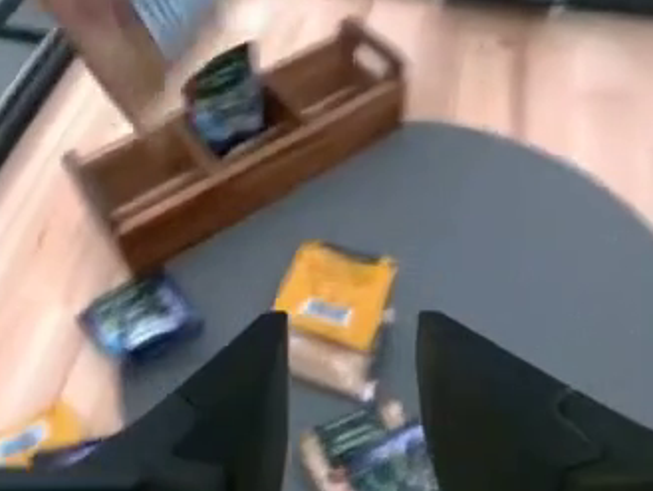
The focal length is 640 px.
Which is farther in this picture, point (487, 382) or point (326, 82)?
point (326, 82)

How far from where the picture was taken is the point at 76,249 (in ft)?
1.48

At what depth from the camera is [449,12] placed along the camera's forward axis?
60.2 cm

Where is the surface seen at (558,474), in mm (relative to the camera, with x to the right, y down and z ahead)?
(22, 22, 62)

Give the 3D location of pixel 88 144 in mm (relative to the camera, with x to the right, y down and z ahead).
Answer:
(-192, -82, 507)

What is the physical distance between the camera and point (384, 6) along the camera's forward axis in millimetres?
606

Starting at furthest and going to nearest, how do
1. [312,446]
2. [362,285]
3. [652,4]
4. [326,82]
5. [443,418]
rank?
[652,4] → [326,82] → [362,285] → [312,446] → [443,418]

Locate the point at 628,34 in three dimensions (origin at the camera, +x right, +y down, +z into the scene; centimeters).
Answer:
(27.1, -19.0, 58.4)

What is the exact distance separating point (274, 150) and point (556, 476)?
0.39 meters

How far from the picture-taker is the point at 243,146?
47.6cm

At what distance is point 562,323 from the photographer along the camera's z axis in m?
0.42

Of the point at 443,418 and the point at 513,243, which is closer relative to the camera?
the point at 443,418

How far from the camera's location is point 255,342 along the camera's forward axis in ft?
0.30

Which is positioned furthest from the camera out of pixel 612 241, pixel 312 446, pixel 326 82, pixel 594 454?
pixel 326 82

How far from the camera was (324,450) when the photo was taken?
1.196 feet

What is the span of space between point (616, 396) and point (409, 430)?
128 millimetres

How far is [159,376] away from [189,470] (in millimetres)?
357

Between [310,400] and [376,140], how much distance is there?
0.22 metres

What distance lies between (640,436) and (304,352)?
335mm

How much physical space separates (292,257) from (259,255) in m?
0.02

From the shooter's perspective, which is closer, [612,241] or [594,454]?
[594,454]

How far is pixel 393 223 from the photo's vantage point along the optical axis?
46.3 centimetres

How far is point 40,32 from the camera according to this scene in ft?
6.24
